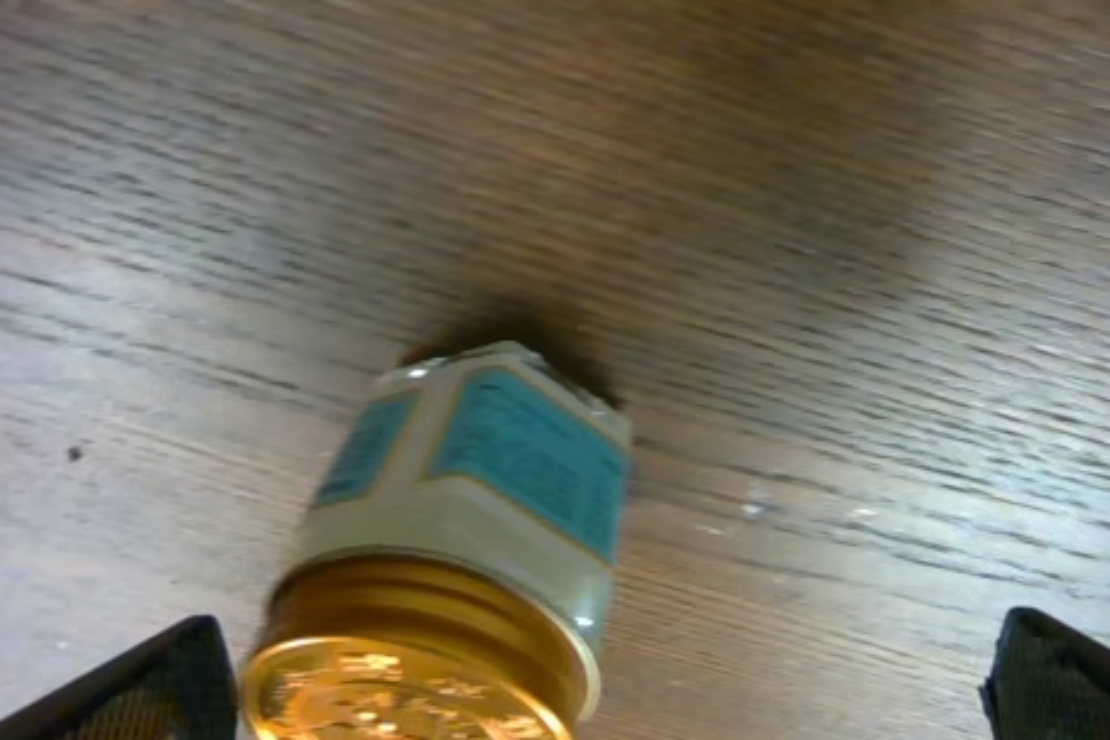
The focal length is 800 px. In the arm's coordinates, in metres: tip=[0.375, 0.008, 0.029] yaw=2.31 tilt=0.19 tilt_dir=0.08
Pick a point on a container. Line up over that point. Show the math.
Container: pixel (417, 677)
Spot straight below the gripper: (612, 656)
Gap right in the image ≈ -0.019 m
Gap up in the image ≈ 0.009 m (as if seen from straight overhead; perspective puts the point's pixel below the landing spot)
Image right, in the arm's axes = (cos(yaw), sin(yaw)) = (cos(2.31), sin(2.31)) = (-0.674, 0.739)
Image up, in the arm's axes = (-sin(yaw), cos(yaw)) = (-0.739, -0.674)
Move = gap right · image right + gap up · image up = -0.019 · (-0.674, 0.739) + 0.009 · (-0.739, -0.674) = (0.006, -0.020) m
New position = tip + move = (0.375, 0.008) + (0.006, -0.020) = (0.381, -0.012) m
Length of the move = √(0.006² + (-0.020)²) = 0.021 m
Already lined up (within 0.02 m)? 0.021 ≥ 0.02, so no
